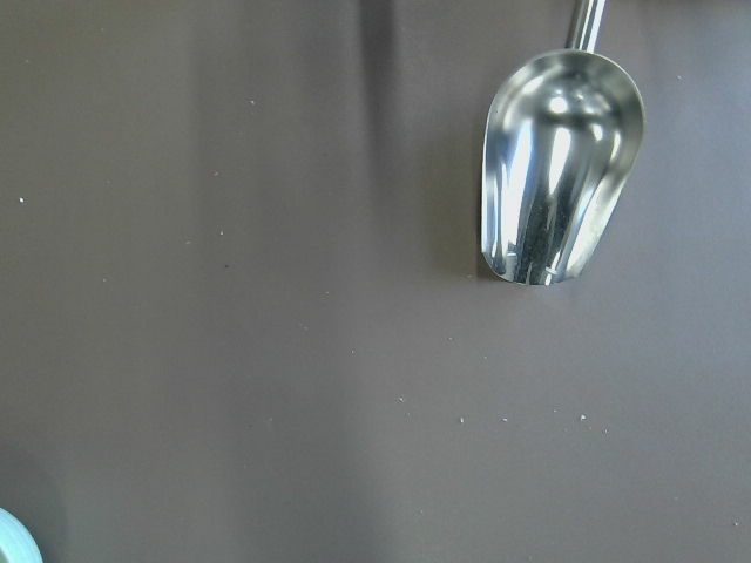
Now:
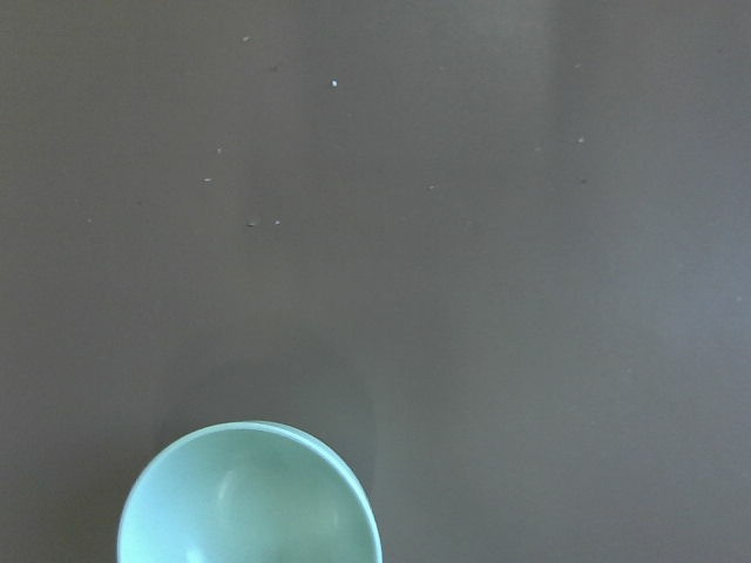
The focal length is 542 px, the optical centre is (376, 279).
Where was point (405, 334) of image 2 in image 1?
[89, 406]
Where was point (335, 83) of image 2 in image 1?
[21, 200]
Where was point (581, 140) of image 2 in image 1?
[221, 233]
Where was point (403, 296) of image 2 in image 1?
[85, 373]
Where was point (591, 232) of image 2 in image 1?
[235, 307]
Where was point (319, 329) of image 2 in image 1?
[17, 408]
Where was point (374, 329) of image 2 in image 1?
[63, 403]
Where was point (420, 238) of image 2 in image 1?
[97, 323]
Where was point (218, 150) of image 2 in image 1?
out of view
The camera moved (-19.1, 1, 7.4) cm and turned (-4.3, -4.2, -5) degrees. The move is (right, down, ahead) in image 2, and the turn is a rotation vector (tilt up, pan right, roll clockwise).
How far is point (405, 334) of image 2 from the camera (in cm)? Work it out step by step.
In image 1: (89, 406)
Lens distortion: small
With the camera's turn undone = (89, 406) rotated by (4.3, 4.2, 5) degrees = (134, 338)
Disparity in x = 134 - 405 = -271 px
Pixels from centre = 134 - 376 = -242 px
Depth = (focal length * move right - pixels from centre * move ahead) / disparity = (542 * (-19.1) - (-242) * 7.4) / (-271) = (-10352.2 - (-1790.8)) / (-271) = -8561.4 / (-271) = 31.6 cm
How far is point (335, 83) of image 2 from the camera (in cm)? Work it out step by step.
In image 1: (21, 200)
Lens distortion: small
With the camera's turn undone = (21, 200) rotated by (4.3, 4.2, 5) degrees = (80, 134)
Disparity in x = 80 - 335 = -255 px
Pixels from centre = 80 - 376 = -296 px
Depth = (focal length * move right - pixels from centre * move ahead) / disparity = (542 * (-19.1) - (-296) * 7.4) / (-255) = (-10352.2 - (-2190.4)) / (-255) = -8161.8 / (-255) = 32.0 cm
